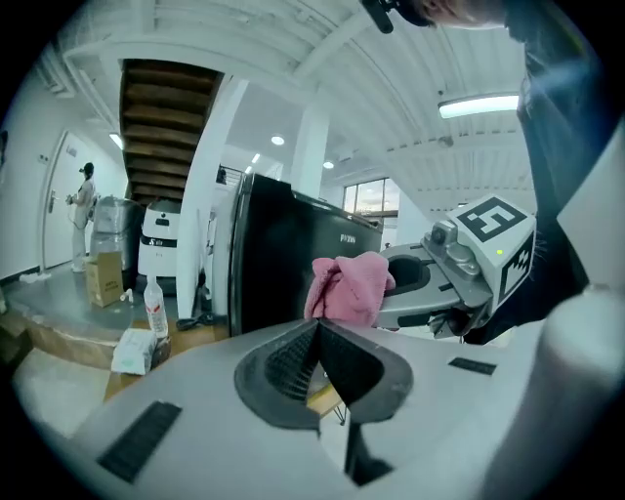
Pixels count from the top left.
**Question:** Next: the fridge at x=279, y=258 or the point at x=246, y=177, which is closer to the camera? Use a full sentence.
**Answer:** In the comparison between the fridge at x=279, y=258 and the point at x=246, y=177, the closer to the camera is the point at x=246, y=177.

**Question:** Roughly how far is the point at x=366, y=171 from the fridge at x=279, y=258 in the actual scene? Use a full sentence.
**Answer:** The Euclidean distance from the point at x=366, y=171 to the fridge at x=279, y=258 measures 7852 millimeters.

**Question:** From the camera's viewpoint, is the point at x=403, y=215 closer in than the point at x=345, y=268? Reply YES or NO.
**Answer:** NO

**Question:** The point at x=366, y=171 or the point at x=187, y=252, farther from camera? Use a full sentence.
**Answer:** Out of the point at x=366, y=171 and the point at x=187, y=252, the one further from the camera is the point at x=366, y=171.

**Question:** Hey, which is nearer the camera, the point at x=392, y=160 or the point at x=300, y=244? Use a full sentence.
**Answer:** Between the point at x=300, y=244 and the point at x=392, y=160, the nearer to the camera turns out to be the point at x=300, y=244.

